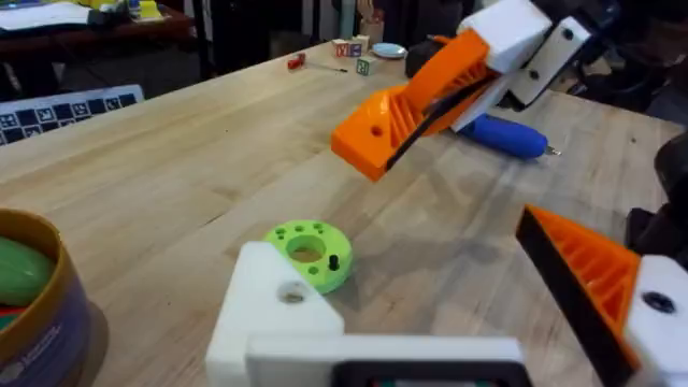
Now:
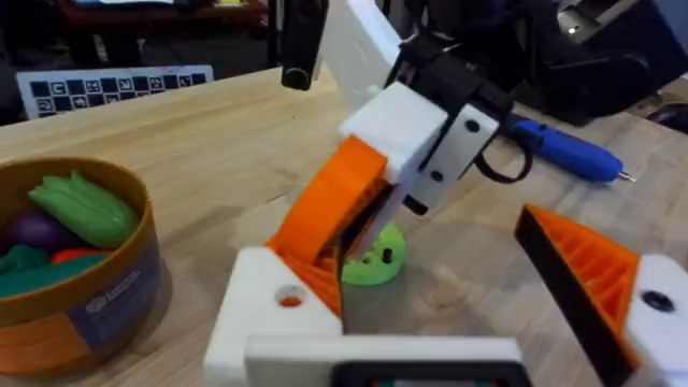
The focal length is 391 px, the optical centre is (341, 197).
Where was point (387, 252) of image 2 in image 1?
[333, 258]
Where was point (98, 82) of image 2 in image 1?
[13, 115]
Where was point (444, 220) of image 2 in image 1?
[385, 221]
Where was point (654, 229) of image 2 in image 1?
[582, 197]
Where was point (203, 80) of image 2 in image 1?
[133, 100]
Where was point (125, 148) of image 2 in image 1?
[42, 188]
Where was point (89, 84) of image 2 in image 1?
[4, 118]
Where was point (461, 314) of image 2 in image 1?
[414, 309]
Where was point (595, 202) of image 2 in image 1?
[528, 178]
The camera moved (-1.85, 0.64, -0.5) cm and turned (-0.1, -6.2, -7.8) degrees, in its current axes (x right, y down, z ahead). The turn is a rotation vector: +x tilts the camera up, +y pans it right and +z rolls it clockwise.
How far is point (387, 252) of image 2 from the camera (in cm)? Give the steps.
Match in image 1: (333, 258)
Lens distortion: small
With the camera's turn undone = (333, 258) rotated by (0.1, 6.2, 7.8) degrees = (367, 259)
Shift in x = 367 - 387 = -20 px
Pixels from centre = 367 - 341 = 26 px
Depth = (focal length · move right - pixels from centre · move ahead) / shift = (391 · (-1.85) - 26 · (-0.5)) / (-20) = (-723.35 - (-13)) / (-20) = -710.35 / (-20) = 35.5 cm
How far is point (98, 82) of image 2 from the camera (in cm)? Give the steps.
Match in image 1: (13, 115)
Lens distortion: small
With the camera's turn undone = (13, 115) rotated by (0.1, 6.2, 7.8) degrees = (92, 83)
Shift in x = 92 - 98 = -6 px, too small to triangulate
Depth by eye ≈ 139.6 cm
